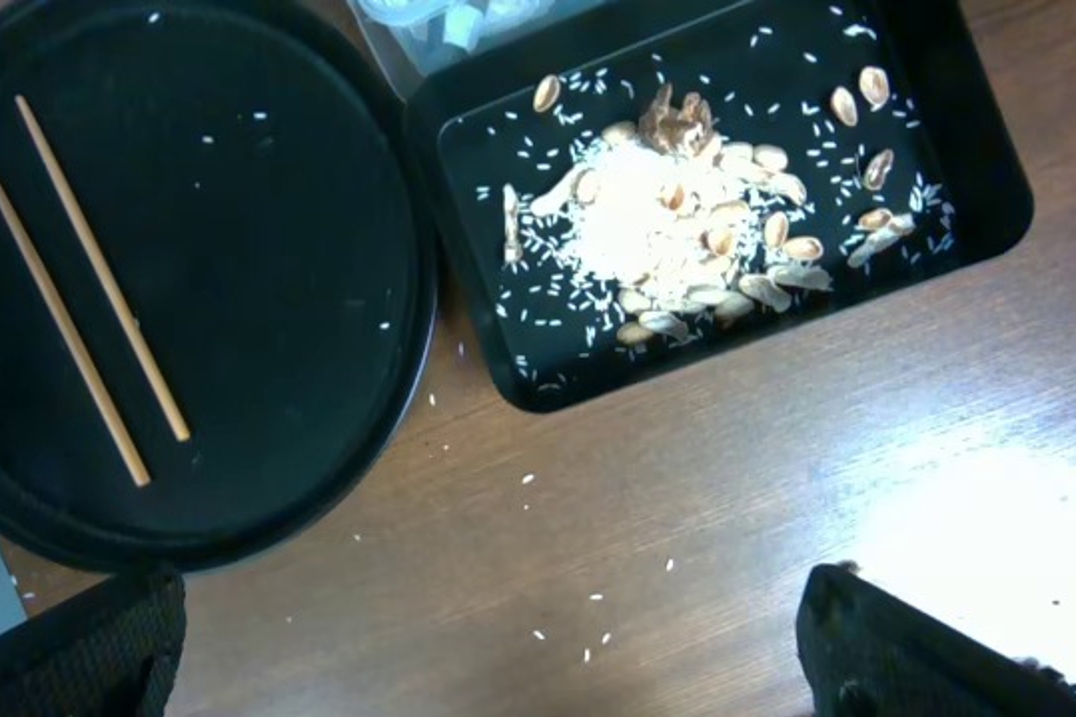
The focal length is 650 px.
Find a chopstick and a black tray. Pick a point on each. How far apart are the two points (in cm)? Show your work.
Chopstick: pixel (140, 348), depth ≈ 39.8 cm
Black tray: pixel (729, 48), depth ≈ 35.5 cm
Gap in the image plane ≈ 38.5 cm
Depth gap = 39.8 - 35.5 = 4.3 cm
Total distance = sqrt(gap in the image plane^2 + depth gap^2) = sqrt(38.5^2 + 4.3^2) = 38.7 cm
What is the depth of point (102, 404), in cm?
40.2
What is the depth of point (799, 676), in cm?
35.2
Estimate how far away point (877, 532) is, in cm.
34.7
